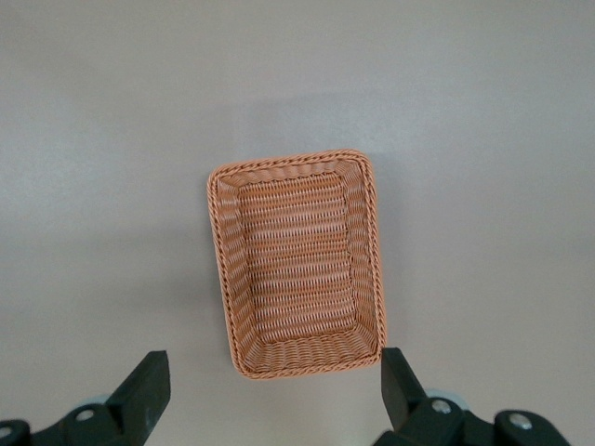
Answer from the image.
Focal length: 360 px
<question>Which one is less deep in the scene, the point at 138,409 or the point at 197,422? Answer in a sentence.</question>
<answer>The nearer to the camera, of the point at 138,409 and the point at 197,422, is the point at 138,409.</answer>
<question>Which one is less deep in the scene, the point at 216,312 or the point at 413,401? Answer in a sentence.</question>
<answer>The nearer to the camera, of the point at 216,312 and the point at 413,401, is the point at 413,401.</answer>
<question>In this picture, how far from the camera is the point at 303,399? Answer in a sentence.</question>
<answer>As far as I can tell, the point at 303,399 is 631 mm from the camera.</answer>
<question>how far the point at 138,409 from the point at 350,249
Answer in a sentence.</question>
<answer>The distance separating the point at 138,409 and the point at 350,249 is roughly 488 mm.</answer>
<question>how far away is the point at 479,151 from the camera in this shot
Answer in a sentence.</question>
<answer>The camera is separated from the point at 479,151 by 576 mm.</answer>
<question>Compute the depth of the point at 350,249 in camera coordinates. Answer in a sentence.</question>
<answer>The range from the camera to the point at 350,249 is 587 mm.</answer>
